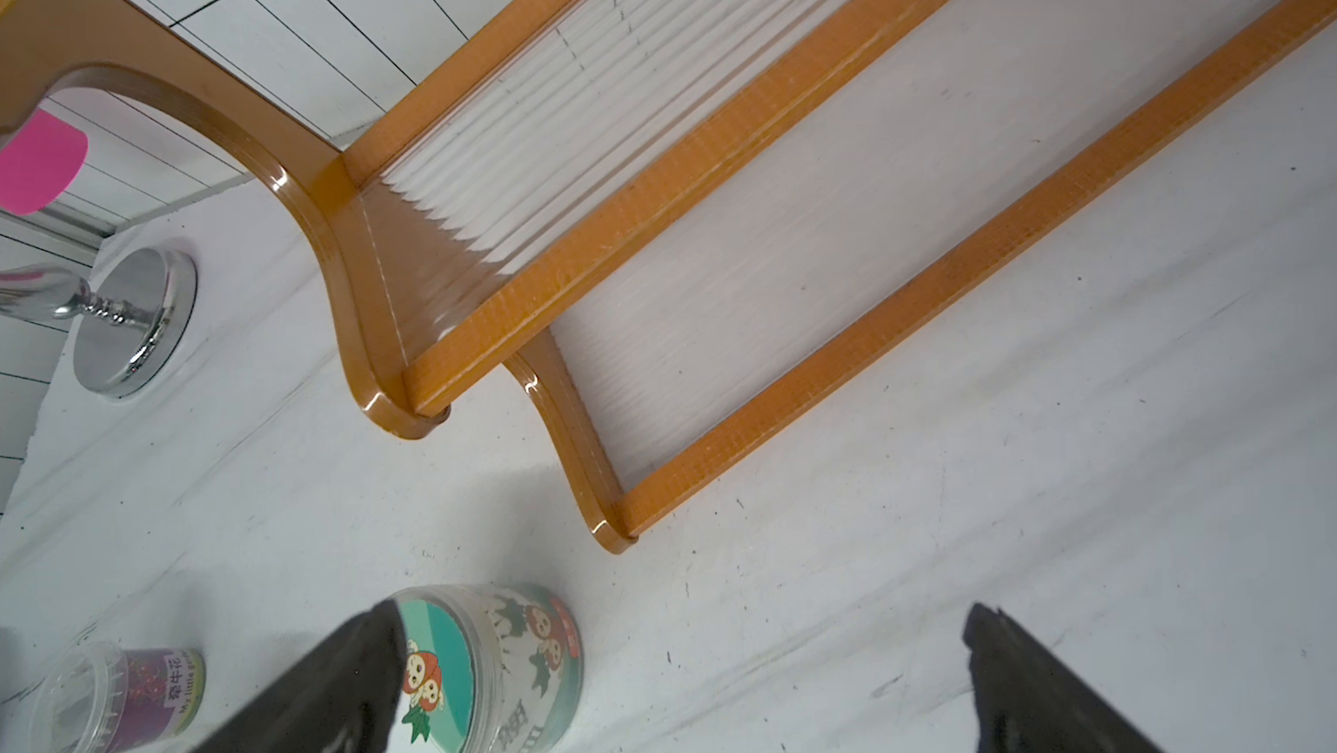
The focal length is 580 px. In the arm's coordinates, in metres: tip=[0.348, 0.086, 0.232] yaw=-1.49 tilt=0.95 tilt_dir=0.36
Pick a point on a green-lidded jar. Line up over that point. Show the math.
Green-lidded jar: at (491, 683)
Spot straight below the gripper: (845, 620)
Gap right in the picture ≈ -0.142 m
Gap up in the picture ≈ -0.024 m
Picture right, in the arm's axes = (cos(yaw), sin(yaw)) = (cos(-1.49), sin(-1.49)) = (0.081, -0.997)
Picture up, in the arm's axes = (-sin(yaw), cos(yaw)) = (0.997, 0.081)
Move = gap right * picture right + gap up * picture up = -0.142 * (0.081, -0.997) + (-0.024) * (0.997, 0.081) = (-0.035, 0.140) m
Goal = tip + move = (0.348, 0.086) + (-0.035, 0.140) = (0.313, 0.226) m
Distance to move = sqrt((-0.035)^2 + 0.140^2) = 0.144 m
Already lined up (within 0.02 m)? 0.144 >= 0.02, so no
